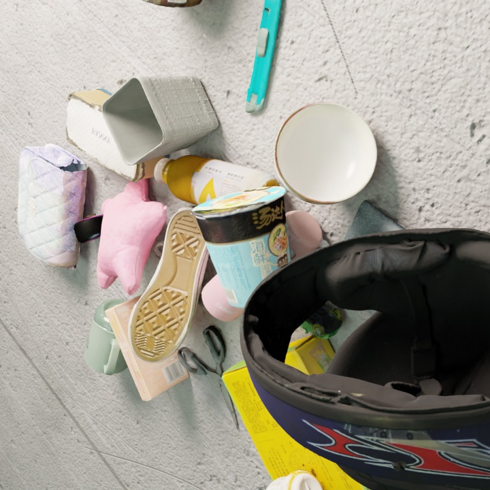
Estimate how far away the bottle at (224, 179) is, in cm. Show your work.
Edges: (155, 164), (279, 184)
True span ≈ 16.6 cm
Span in pixels = √((279 - 155)² + (184 - 164)²) = 126 px
Focal length ≈ 620 px
Distance = focal length × true span / span in pixels = 620 × 16.6 / 126 = 81.7 cm
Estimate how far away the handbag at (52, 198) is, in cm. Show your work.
Edges: (54, 144), (49, 265)
True span ≈ 20.8 cm
Span in pixels = √((54 - 49)² + (265 - 144)²) = 121 px
Distance = focal length × true span / span in pixels = 620 × 20.8 / 121 = 106.6 cm
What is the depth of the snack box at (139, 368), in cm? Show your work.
Edges: (116, 305), (167, 390)
True span ≈ 15.9 cm
Span in pixels = √((167 - 116)² + (390 - 305)²) = 99 px
Distance = focal length × true span / span in pixels = 620 × 15.9 / 99 = 99.6 cm
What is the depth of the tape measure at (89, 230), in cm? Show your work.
Edges: (73, 230), (102, 220)
True span ≈ 5.0 cm
Span in pixels = √((102 - 73)² + (230 - 220)²) = 31 px
Distance = focal length × true span / span in pixels = 620 × 5.0 / 31 = 100.0 cm
